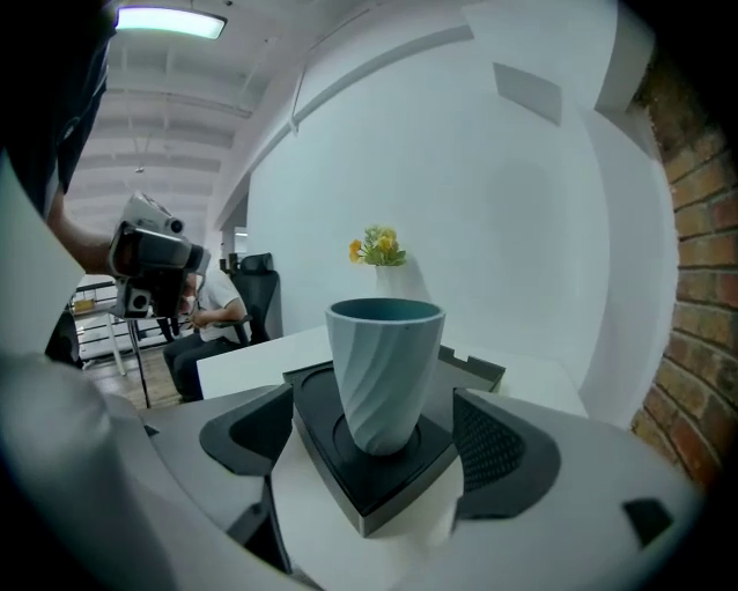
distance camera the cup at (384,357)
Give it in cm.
8.8 cm.
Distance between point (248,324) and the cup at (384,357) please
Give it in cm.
119.0 cm.
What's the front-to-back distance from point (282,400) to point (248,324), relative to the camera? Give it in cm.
90.7 cm.
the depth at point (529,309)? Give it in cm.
37.8 cm.
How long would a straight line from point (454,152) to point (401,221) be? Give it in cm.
29.4 cm.
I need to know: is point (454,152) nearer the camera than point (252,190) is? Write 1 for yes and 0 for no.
1
